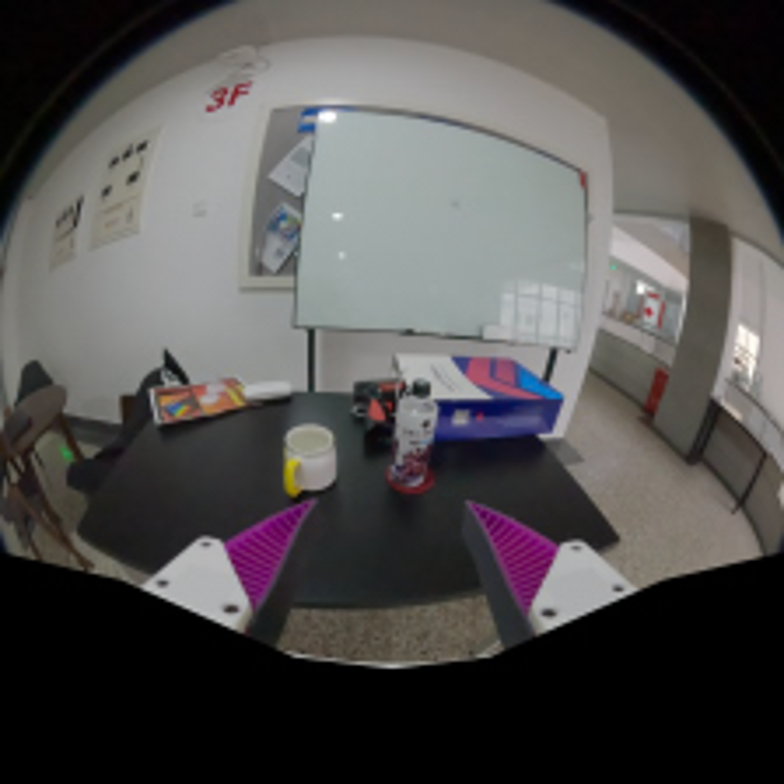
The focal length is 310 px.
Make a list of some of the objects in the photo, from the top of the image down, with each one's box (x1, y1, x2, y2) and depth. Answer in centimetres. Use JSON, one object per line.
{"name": "bulletin board", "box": [238, 105, 312, 287], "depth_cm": 113.7}
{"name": "whiteboard", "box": [294, 108, 588, 350], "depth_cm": 96.0}
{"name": "blue cardboard box", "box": [392, 354, 564, 441], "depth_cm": 68.0}
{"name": "plastic bottle", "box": [388, 378, 438, 486], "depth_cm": 46.1}
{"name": "black and red object", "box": [354, 378, 406, 434], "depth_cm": 72.4}
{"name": "white mug", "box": [284, 424, 336, 497], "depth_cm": 51.9}

